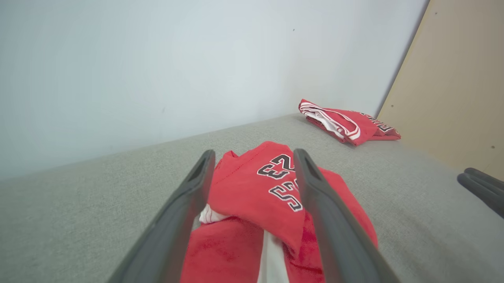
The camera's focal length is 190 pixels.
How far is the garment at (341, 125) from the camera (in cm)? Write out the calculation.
Actual size ≈ 22.9 cm
Edge pixels: (306, 117), (399, 138)
Apparent size = √((399 - 306)² + (138 - 117)²) = 95 px
Depth = focal length × actual size / apparent size = 190 × 22.9 / 95 = 45.8 cm
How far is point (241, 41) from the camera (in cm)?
48.2
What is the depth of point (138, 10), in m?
0.34
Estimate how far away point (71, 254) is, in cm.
15.0
